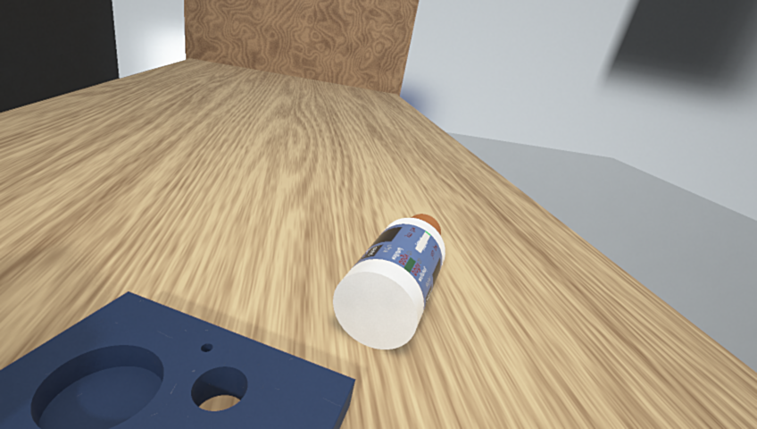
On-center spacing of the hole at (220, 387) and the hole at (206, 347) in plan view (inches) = 1
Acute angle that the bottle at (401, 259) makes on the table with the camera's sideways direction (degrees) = 70
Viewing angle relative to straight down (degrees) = 66
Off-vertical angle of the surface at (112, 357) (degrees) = 0
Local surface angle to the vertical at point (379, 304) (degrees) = 0
